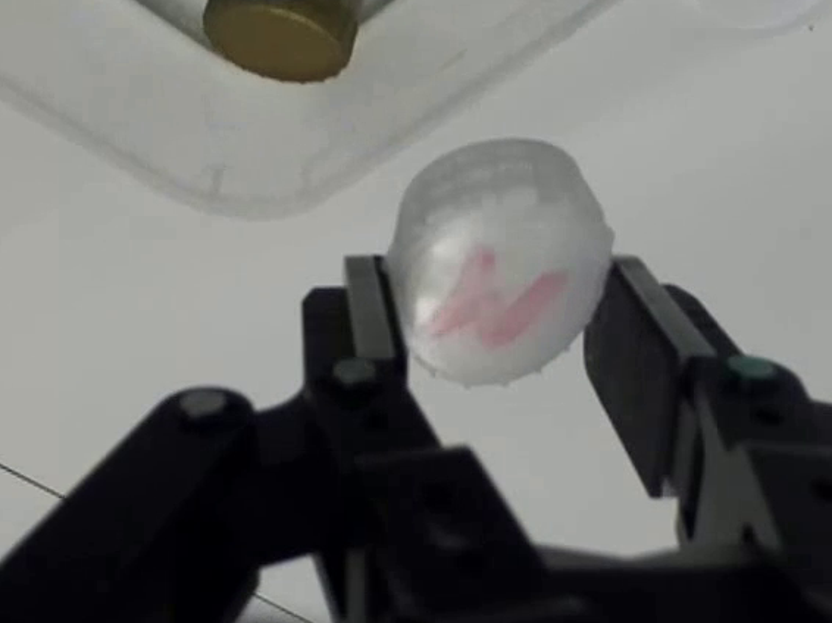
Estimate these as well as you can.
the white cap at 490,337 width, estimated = 4cm
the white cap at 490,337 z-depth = 16cm
